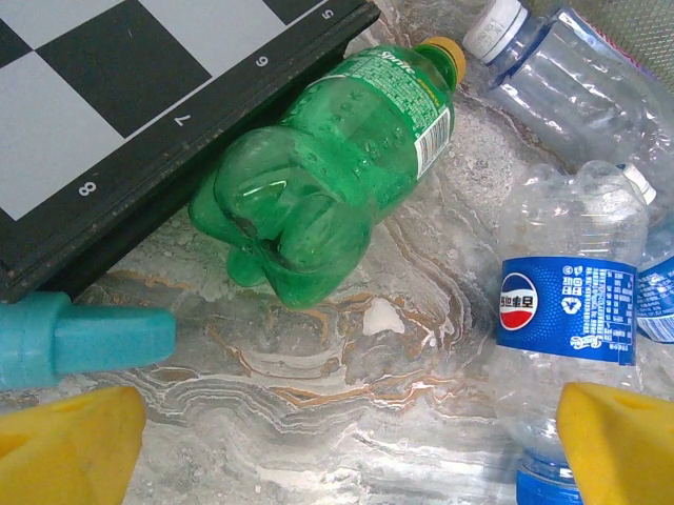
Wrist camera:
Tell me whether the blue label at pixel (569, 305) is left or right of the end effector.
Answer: Right
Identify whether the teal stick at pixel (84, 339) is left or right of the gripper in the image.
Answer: Left
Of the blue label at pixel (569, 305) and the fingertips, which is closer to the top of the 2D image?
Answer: The blue label at pixel (569, 305)
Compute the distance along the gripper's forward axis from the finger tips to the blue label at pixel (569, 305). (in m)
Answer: Approx. 0.076 m
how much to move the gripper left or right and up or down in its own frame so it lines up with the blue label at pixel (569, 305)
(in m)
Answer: Right by 0.091 m, down by 0.021 m
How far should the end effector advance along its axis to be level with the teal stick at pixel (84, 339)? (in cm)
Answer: Approx. 3.8 cm
